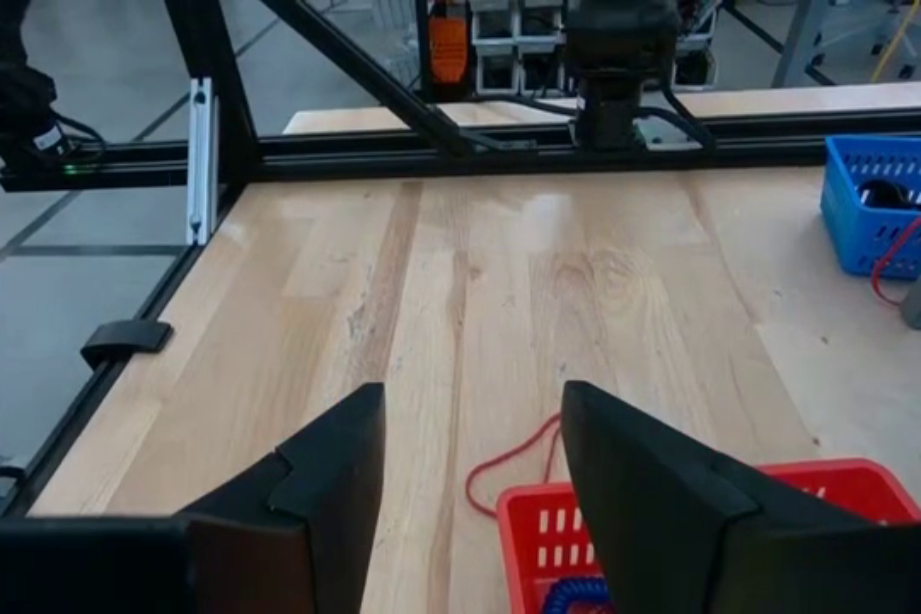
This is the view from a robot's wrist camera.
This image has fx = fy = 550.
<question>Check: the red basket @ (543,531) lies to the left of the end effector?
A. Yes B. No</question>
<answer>B</answer>
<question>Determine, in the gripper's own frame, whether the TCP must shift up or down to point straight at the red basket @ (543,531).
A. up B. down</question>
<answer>B</answer>
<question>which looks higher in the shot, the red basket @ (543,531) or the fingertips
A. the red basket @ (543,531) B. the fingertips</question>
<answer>B</answer>
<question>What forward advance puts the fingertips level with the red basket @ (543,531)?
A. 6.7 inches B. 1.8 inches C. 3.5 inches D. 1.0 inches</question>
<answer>C</answer>
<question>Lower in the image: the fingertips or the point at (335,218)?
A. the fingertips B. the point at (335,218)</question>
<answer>A</answer>
